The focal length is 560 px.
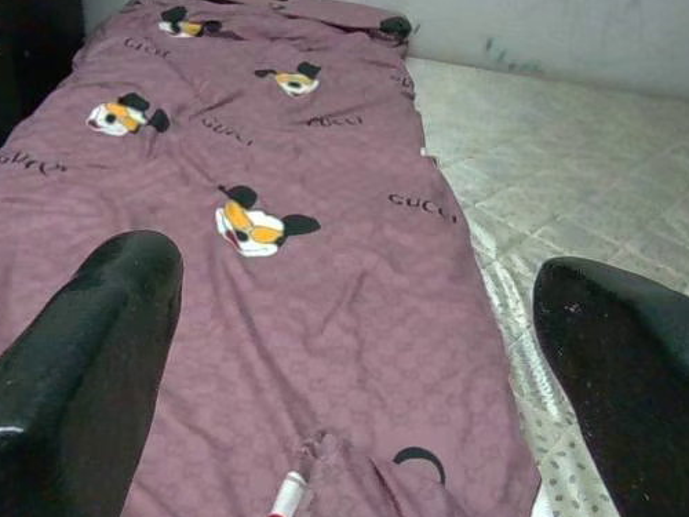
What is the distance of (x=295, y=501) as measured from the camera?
379 mm

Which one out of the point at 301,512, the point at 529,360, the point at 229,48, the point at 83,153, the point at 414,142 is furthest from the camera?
the point at 229,48

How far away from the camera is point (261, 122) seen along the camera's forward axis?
89.1 cm

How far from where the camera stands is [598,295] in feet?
0.28

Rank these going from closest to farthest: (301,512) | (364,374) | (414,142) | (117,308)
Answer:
(117,308), (301,512), (364,374), (414,142)

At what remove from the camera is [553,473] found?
50.7 centimetres

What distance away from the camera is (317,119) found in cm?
93.0

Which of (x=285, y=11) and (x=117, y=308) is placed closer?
(x=117, y=308)

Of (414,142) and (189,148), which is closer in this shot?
(189,148)

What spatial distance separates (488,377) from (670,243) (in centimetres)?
50.8

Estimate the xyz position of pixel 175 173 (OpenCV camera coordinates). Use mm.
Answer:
(-226, -114, 737)

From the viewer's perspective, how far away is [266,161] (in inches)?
31.61

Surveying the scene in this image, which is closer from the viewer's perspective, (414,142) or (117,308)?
(117,308)

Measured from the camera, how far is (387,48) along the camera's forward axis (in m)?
1.21

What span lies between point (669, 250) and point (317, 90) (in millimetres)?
630

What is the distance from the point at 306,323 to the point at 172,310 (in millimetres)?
472

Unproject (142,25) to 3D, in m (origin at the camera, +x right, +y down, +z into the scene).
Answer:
(-0.409, -0.472, 1.101)

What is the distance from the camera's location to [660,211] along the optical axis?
3.105 ft

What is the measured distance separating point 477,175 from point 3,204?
0.69 meters

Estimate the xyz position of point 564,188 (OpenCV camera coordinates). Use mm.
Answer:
(370, -119, 953)

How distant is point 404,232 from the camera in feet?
2.36

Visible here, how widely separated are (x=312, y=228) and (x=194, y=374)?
26.3 centimetres

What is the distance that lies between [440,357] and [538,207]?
431 mm
